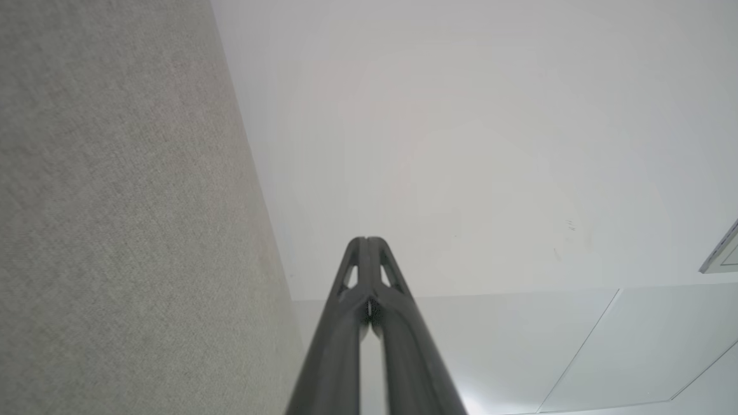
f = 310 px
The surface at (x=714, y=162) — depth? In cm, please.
51.2
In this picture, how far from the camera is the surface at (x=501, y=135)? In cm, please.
48.4
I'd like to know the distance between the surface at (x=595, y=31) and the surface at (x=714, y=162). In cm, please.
35.3
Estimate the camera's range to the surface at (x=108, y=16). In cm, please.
16.8
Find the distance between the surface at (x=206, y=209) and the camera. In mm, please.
270
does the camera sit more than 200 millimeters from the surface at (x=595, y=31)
yes
